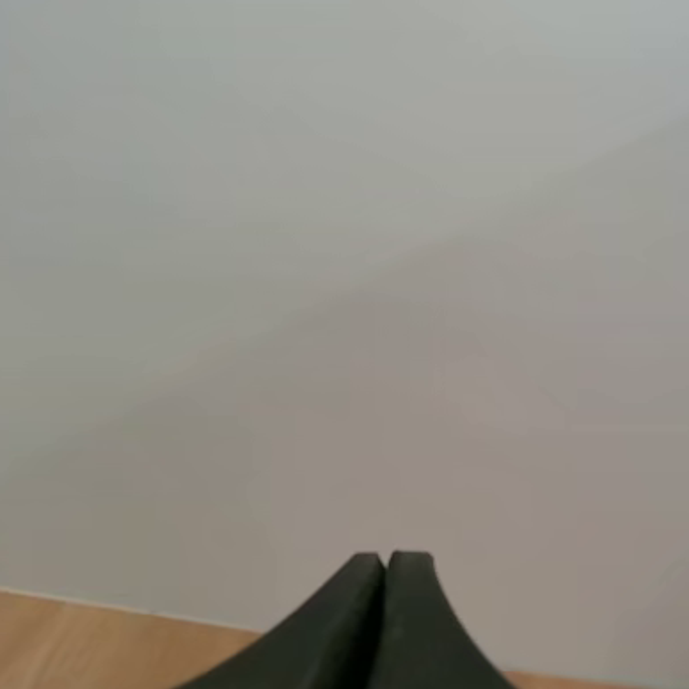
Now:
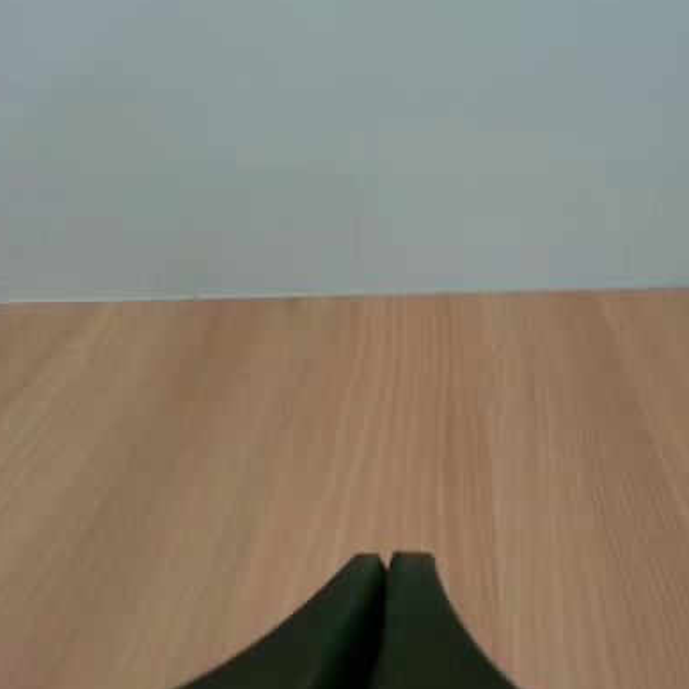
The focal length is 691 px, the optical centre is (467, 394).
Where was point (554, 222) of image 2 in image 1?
[504, 611]
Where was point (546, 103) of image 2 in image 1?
[512, 521]
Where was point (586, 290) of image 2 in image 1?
[524, 672]
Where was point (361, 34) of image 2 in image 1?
[361, 442]
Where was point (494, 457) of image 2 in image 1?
out of view
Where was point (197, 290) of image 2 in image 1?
[160, 603]
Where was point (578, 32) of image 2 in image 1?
[549, 476]
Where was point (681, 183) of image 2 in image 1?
[623, 601]
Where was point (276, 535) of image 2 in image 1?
out of view
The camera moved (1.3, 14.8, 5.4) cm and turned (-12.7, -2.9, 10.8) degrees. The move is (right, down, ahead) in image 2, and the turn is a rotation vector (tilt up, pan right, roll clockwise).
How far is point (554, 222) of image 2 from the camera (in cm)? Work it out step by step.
Same point in image 1: (504, 611)
Lens distortion: small
Corrected for the turn = (504, 611) rotated by (12.7, 2.9, -10.8) degrees = (561, 439)
Disparity in y = 439 - 222 = 217 px
Pixels from centre = 439 - 394 = 45 px
Depth = (focal length × move down - pixels from centre × move ahead) / disparity = (691 × 14.8 - 45 × 5.4) / 217 = (10226.8 - 243) / 217 = 9983.8 / 217 = 46.0 cm
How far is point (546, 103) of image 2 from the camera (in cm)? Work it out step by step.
Same point in image 1: (512, 521)
Lens distortion: small
Corrected for the turn = (512, 521) rotated by (12.7, 2.9, -10.8) degrees = (555, 354)
Disparity in y = 354 - 103 = 251 px
Pixels from centre = 354 - 394 = -40 px
Depth = (focal length × move down - pixels from centre × move ahead) / disparity = (691 × 14.8 - (-40) × 5.4) / 251 = (10226.8 - (-216)) / 251 = 10442.8 / 251 = 41.6 cm
